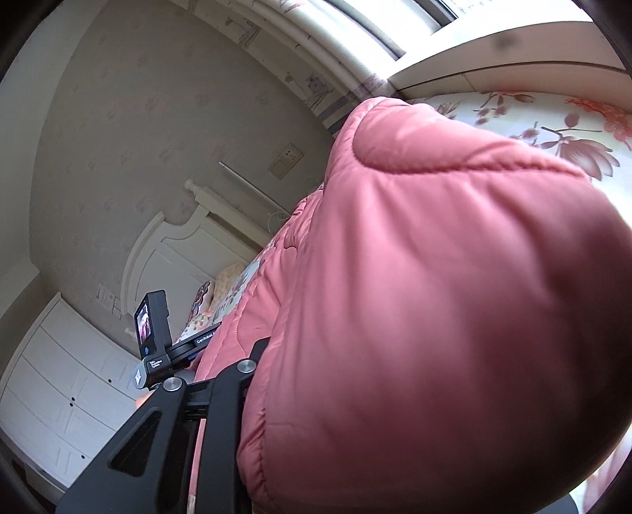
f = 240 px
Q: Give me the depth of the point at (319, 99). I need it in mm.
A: 731 mm
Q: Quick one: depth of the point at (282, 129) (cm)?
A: 104.1 cm
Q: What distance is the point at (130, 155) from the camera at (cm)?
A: 103.0 cm
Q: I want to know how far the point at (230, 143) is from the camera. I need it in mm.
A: 1058 mm
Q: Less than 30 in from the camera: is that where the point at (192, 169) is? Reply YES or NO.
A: NO
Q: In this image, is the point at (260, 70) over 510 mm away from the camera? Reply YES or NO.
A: YES
